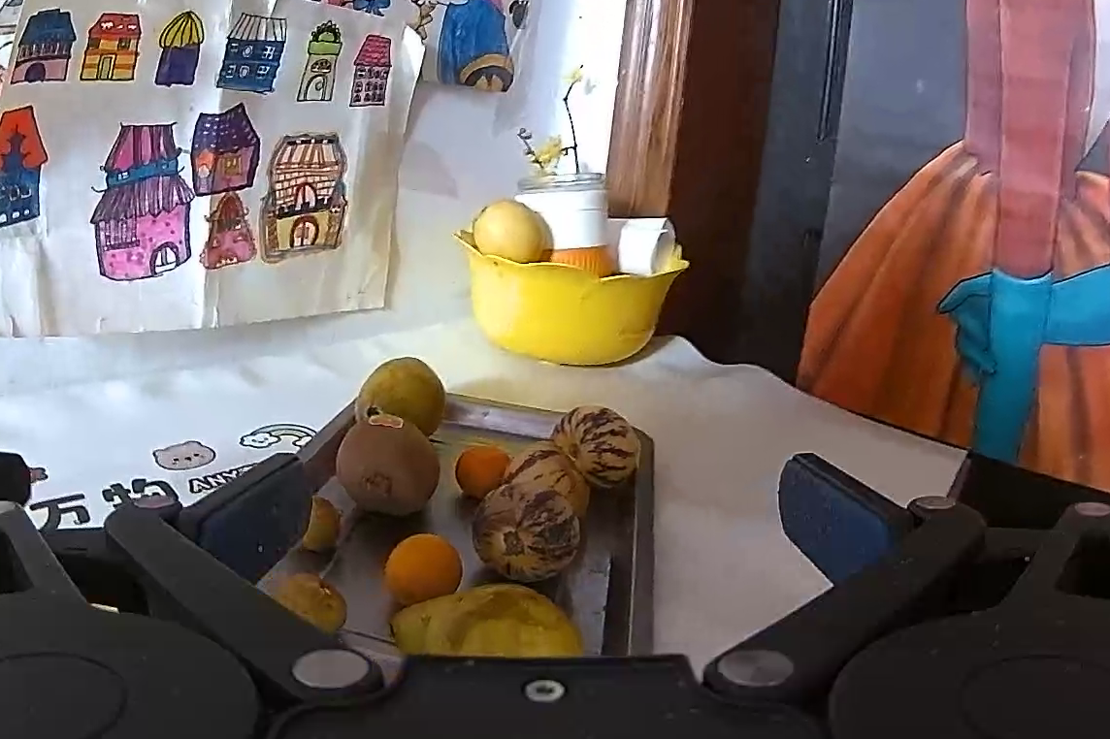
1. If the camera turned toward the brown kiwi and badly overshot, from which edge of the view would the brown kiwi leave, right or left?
right
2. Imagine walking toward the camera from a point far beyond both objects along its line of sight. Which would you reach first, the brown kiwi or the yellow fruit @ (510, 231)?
the yellow fruit
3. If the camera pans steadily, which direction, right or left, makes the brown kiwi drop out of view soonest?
right
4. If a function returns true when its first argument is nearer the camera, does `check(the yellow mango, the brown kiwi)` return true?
yes
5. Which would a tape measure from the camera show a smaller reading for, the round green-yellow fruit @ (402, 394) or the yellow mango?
the yellow mango
